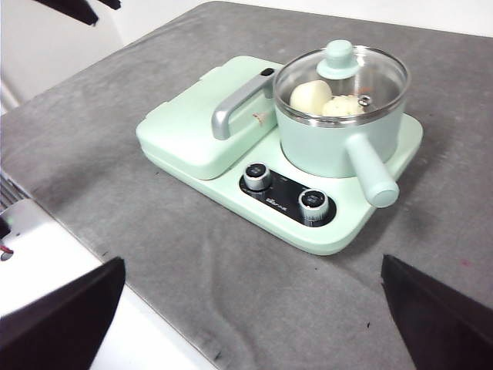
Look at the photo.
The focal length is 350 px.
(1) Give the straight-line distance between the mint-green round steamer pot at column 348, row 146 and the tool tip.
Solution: 28.9 cm
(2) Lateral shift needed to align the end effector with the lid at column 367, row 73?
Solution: right 14.1 cm
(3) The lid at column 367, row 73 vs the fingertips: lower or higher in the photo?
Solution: higher
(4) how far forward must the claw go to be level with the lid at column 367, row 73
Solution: 34.6 cm
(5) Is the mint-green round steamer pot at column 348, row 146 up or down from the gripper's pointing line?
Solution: down
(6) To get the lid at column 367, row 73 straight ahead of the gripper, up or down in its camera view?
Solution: up
